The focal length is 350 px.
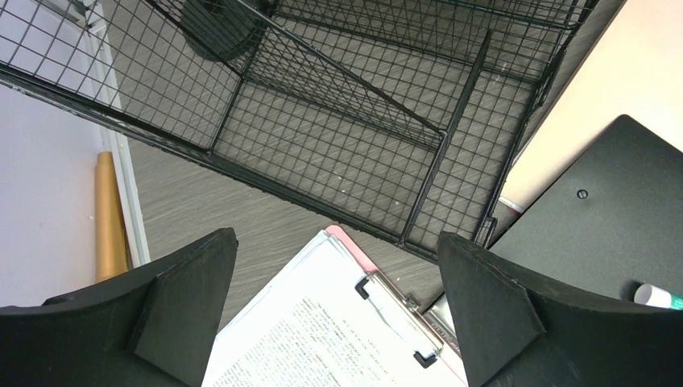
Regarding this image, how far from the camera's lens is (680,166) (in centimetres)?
27.5

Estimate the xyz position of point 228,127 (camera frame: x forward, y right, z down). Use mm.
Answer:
(401, -131, -77)

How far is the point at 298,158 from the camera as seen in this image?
0.38 metres

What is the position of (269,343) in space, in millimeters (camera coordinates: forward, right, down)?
(352, -73, 152)

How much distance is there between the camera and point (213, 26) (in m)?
0.40

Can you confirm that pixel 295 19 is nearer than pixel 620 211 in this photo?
No

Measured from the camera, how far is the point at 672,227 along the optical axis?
0.27m

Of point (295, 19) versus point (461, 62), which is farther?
point (295, 19)

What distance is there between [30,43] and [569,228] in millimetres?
650

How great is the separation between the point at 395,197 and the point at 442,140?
94 mm

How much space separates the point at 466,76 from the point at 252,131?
235 mm

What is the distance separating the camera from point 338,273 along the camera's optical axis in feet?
1.13

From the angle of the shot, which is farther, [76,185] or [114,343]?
[76,185]

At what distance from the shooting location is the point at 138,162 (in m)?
0.43

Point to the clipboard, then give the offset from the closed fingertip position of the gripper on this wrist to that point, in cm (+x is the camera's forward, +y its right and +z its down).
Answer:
(322, 322), offset (19.2, -1.5, 10.8)

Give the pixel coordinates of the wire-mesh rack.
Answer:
[338,137]

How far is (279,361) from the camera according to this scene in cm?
34.7

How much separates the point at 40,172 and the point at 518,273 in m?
0.50

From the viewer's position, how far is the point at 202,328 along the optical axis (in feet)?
0.38
